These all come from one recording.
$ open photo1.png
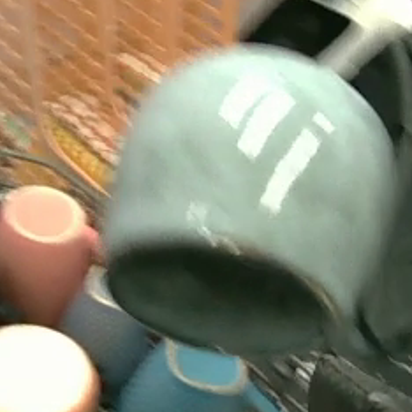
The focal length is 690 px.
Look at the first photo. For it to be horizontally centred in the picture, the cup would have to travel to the right.
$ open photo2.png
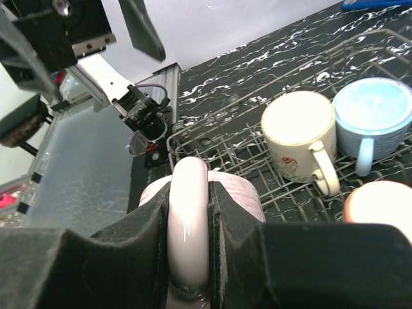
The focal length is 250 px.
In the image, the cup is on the right.
